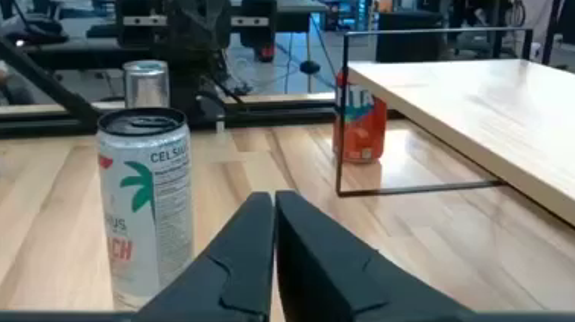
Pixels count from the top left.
With the gripper as reference, the silver can near (145, 134) sits to the left.
The fingertips would draw even with the silver can near (145, 134) after a forward move of 6.6 inches.
